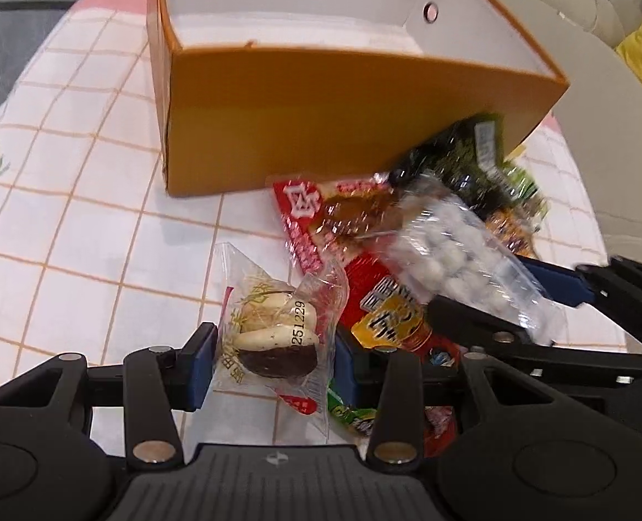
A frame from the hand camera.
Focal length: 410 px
Q1. Work out how far point (270, 309) is from the camera's viewpoint. Report lengths in millimeters. Format: JSON
A1. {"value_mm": 143}

Q2. Less than 30 millimetres between the lens and point (580, 476)? Format: JSON
A2. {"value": false}

Q3. does point (439, 305) exceed 100 millimetres in distance from the camera
Format: JSON
A3. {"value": true}

